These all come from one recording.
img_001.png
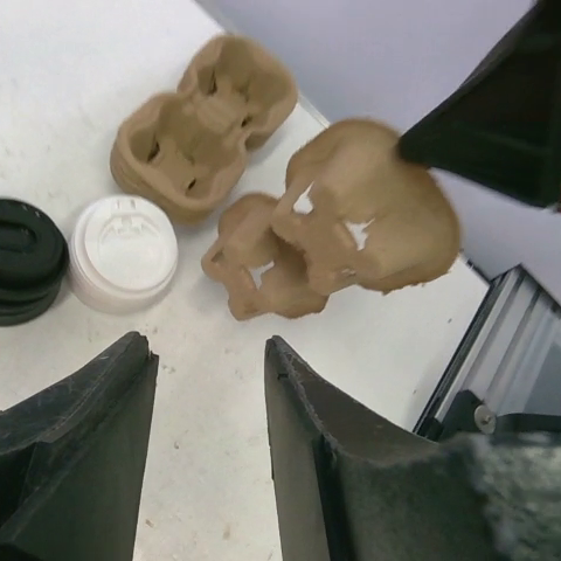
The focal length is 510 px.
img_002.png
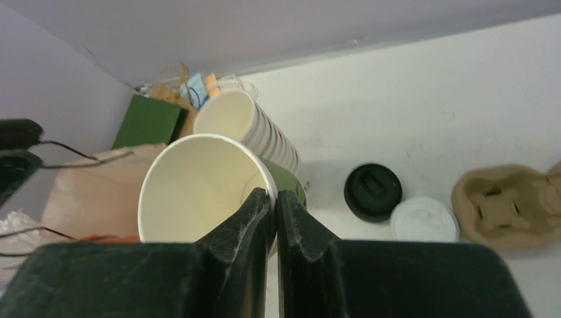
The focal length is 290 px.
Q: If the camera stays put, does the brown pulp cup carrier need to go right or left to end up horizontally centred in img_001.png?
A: right
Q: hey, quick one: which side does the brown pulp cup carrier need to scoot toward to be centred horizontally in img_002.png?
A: left
